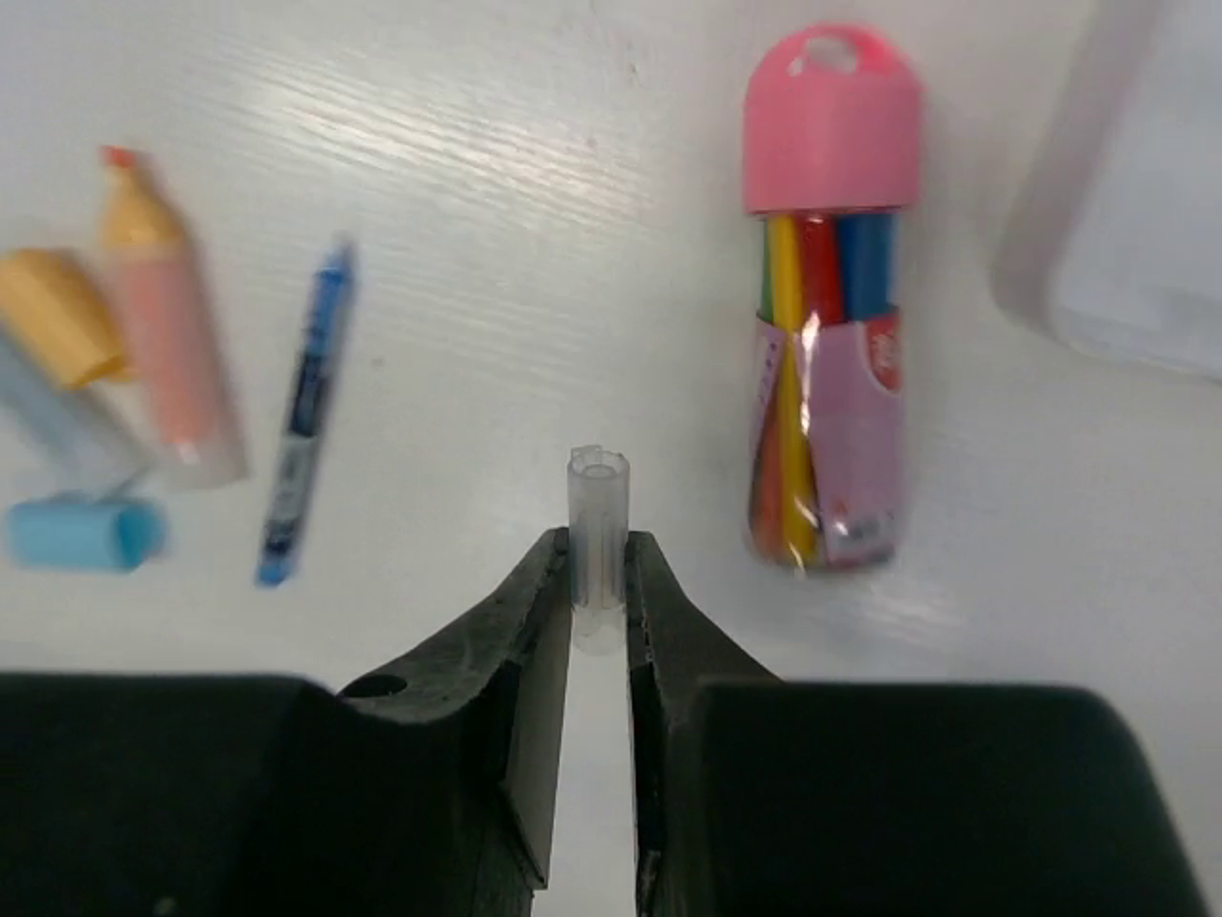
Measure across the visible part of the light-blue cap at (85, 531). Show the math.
Physical span: about 2.2 cm
Opposite edges: (84, 570), (86, 503)
Apparent span = sqrt((86 - 84)^2 + (570 - 503)^2) = 67 px
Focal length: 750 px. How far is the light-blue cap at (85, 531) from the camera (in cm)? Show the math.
Depth = focal length * physical span / apparent span = 750 * 2.2 / 67 = 24.6 cm
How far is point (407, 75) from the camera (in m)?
0.204
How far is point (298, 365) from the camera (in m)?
0.228
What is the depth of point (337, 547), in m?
0.254
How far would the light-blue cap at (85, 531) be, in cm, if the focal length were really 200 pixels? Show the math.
Depth = focal length * physical span / apparent span = 200 * 2.2 / 67 = 6.6 cm
